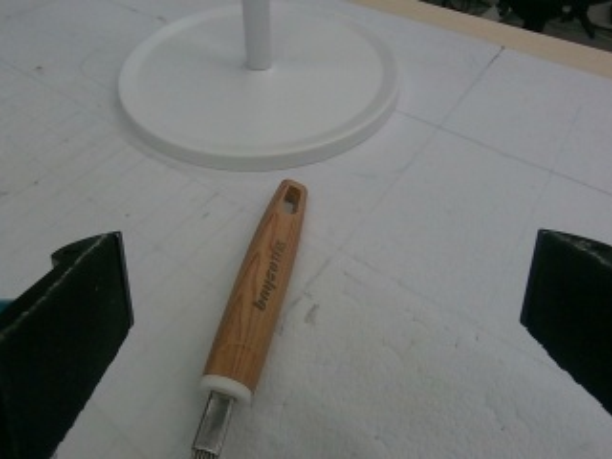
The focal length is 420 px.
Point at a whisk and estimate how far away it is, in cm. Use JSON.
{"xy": [259, 282], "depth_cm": 18.0}
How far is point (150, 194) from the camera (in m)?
0.24
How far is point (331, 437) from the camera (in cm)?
16.0
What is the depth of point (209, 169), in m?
0.25
